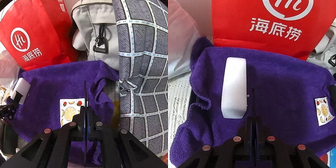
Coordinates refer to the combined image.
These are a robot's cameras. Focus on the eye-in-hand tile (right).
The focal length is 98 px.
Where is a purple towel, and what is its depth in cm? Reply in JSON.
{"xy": [278, 86], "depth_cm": 19.2}
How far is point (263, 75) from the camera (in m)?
0.194
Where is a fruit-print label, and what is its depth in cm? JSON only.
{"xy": [324, 109], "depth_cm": 18.7}
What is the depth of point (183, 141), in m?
0.086
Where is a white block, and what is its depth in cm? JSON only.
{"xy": [234, 87], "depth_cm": 11.5}
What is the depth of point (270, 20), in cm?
12.4
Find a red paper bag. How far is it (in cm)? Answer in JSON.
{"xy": [270, 15], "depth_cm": 11.6}
